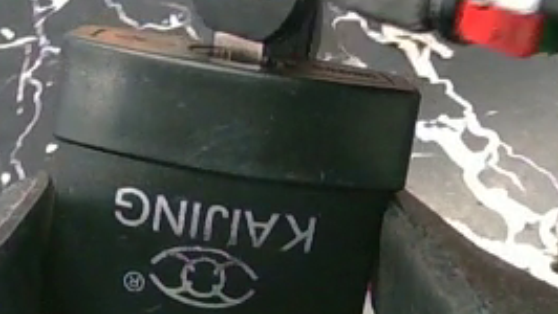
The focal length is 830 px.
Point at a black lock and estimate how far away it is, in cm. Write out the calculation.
Location: (225, 185)
Opposite edges: (50, 172), (379, 227)
Span in the image = √((379 - 50)² + (227 - 172)²) = 334 px
Actual span ≈ 5.2 cm
Distance = focal length × actual span / span in the image = 830 × 5.2 / 334 = 12.9 cm
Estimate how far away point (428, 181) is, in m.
0.328
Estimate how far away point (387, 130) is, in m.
0.125
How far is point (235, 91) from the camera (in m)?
0.122
